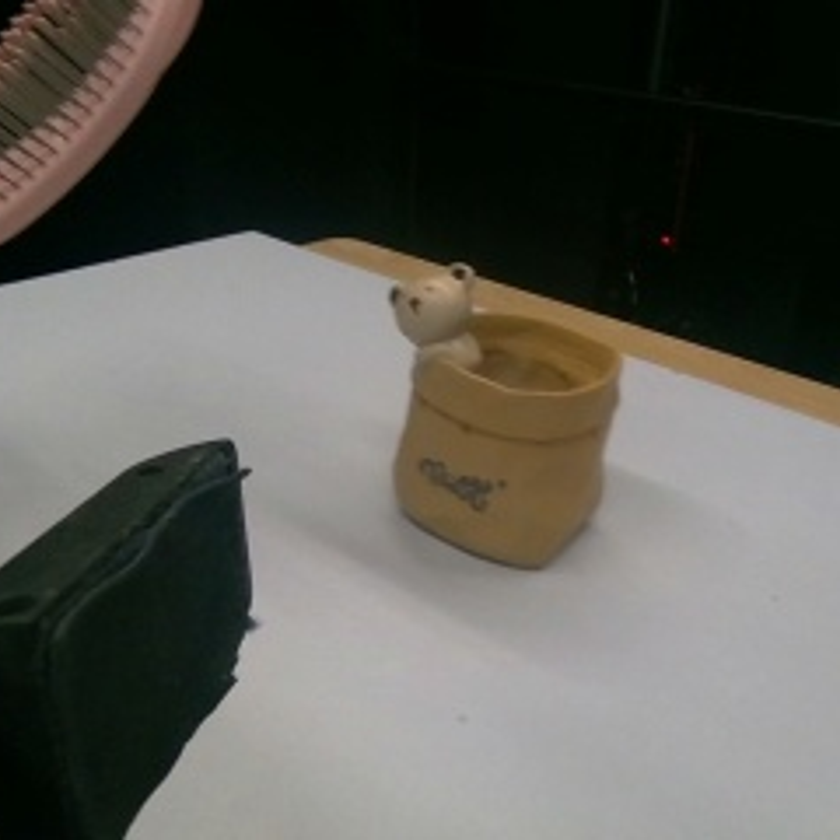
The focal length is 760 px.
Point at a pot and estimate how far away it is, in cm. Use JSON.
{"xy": [505, 435], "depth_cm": 26.5}
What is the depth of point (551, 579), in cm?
29.1
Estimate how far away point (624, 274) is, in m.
1.894
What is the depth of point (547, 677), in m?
0.248
